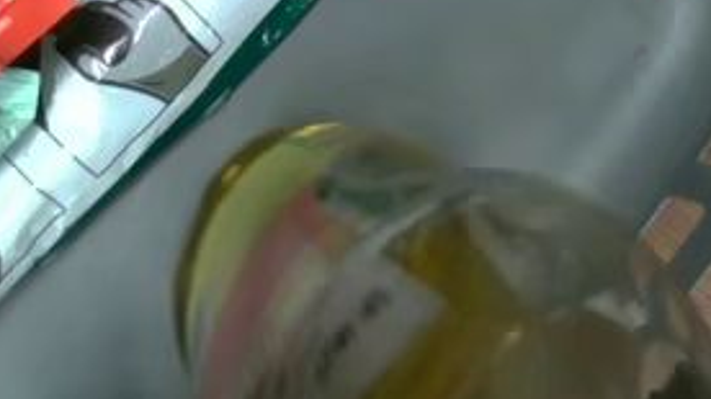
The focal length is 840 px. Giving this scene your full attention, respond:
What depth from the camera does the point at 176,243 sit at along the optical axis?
7.43 inches

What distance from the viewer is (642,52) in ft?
0.67

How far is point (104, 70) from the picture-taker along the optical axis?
16.1 cm

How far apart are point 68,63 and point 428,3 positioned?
0.08m

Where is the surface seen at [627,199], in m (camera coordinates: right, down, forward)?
(0.064, 0.000, 0.202)

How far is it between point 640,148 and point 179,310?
11.5 centimetres

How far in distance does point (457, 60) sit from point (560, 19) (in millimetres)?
27

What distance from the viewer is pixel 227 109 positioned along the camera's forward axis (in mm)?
186

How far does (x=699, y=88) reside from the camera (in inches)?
8.01

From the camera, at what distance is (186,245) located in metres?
0.19

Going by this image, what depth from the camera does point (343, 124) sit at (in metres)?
0.19

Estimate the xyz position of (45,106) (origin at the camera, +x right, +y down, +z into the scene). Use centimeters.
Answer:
(-6.1, -1.8, 15.8)

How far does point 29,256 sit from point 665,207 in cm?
13.9

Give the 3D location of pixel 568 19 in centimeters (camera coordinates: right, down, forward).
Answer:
(5.0, -4.3, 20.0)

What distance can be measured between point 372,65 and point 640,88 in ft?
0.22

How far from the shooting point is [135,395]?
0.632 ft

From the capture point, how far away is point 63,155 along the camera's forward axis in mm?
162
